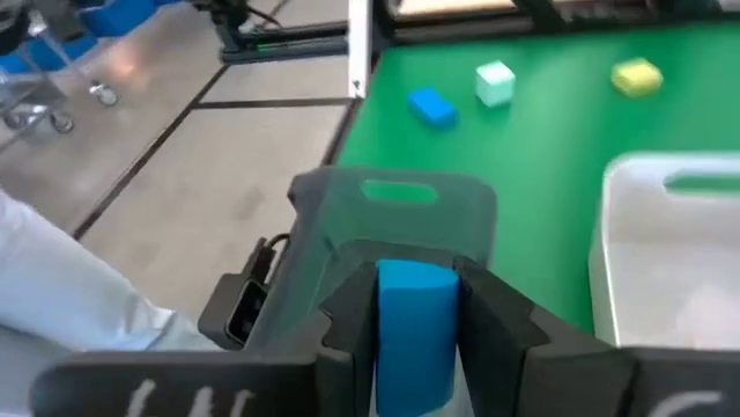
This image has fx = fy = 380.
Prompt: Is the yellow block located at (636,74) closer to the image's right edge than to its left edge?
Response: yes

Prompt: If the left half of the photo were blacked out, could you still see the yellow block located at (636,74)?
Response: yes

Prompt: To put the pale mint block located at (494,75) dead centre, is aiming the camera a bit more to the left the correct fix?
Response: no

